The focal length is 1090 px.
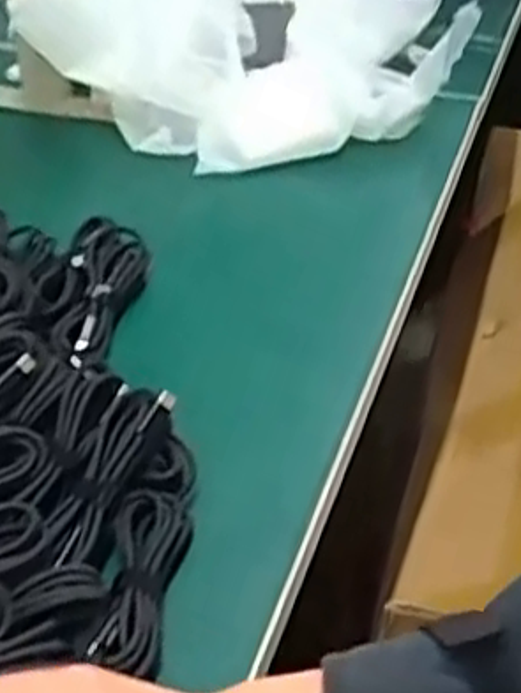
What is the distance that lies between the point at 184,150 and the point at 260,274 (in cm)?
13.9

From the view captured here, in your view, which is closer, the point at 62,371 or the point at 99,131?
the point at 62,371

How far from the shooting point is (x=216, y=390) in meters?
1.034

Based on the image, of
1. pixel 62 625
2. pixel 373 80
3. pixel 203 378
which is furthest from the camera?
pixel 203 378

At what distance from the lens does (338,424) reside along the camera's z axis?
1.083m

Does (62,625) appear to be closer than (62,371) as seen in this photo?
Yes

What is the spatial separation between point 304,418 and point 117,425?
1.751 ft

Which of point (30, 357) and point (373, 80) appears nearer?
point (30, 357)

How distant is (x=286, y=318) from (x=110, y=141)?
8.79 inches

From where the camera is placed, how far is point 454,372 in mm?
1078

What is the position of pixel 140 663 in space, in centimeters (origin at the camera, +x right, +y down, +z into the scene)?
(-5.2, 13.7, 46.3)

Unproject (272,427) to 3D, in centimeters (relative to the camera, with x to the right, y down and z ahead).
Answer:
(1.2, 8.1, 108.2)

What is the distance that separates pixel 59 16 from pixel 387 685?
55.0cm

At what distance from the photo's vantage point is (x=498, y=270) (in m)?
0.930

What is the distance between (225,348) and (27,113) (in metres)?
0.268

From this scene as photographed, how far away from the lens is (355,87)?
0.791 m

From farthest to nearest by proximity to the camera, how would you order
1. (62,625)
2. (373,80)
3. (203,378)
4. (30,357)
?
1. (203,378)
2. (373,80)
3. (30,357)
4. (62,625)

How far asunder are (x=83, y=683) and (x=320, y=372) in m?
0.644

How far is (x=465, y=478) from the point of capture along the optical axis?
0.835 metres

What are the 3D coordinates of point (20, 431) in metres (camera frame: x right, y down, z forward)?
(-0.116, 0.041, 0.519)

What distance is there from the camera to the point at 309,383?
3.380 ft

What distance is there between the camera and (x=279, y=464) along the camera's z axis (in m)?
1.113

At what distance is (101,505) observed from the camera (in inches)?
20.16
